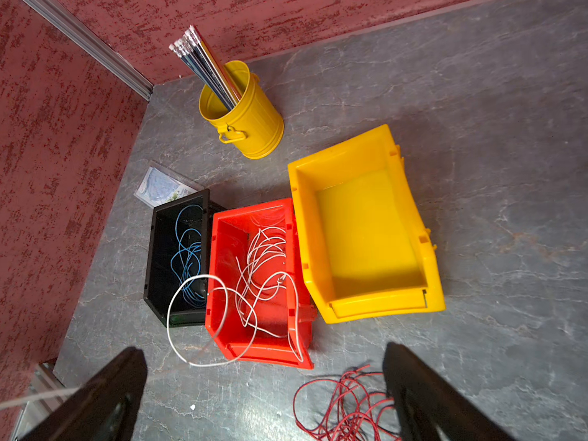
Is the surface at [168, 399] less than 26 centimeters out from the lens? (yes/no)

no

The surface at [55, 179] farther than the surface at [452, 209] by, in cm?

21.9 centimeters

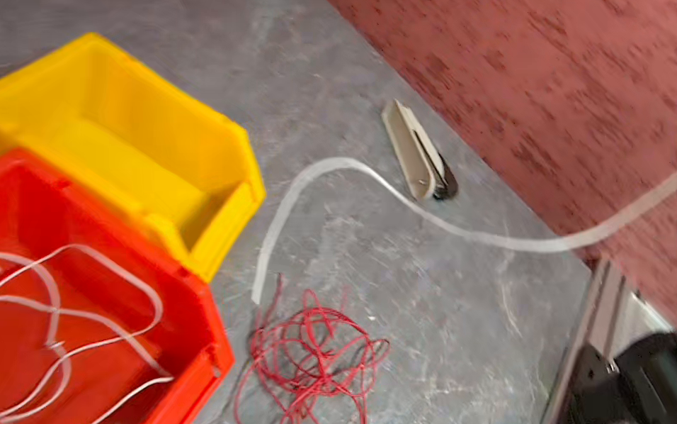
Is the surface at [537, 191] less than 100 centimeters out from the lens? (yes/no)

yes

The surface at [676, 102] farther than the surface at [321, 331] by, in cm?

18.1 centimeters

